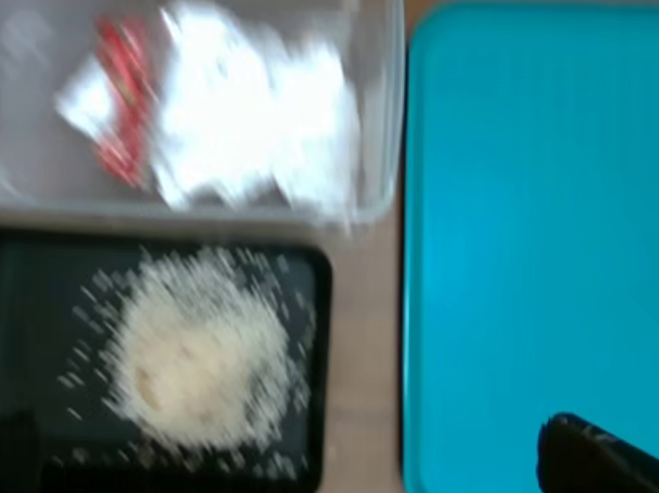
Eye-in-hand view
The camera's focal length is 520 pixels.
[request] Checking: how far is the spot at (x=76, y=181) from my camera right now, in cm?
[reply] 39.9 centimeters
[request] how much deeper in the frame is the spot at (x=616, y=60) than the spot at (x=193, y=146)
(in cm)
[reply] 6.3 centimeters
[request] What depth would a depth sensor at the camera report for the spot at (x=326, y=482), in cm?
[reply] 39.5 centimeters
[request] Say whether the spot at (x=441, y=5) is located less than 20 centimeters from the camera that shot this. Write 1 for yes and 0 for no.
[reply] 0
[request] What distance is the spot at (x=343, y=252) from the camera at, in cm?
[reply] 41.2 centimeters
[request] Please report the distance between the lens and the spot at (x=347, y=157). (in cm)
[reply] 40.1 centimeters
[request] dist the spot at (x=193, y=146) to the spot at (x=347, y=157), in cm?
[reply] 11.6 centimeters
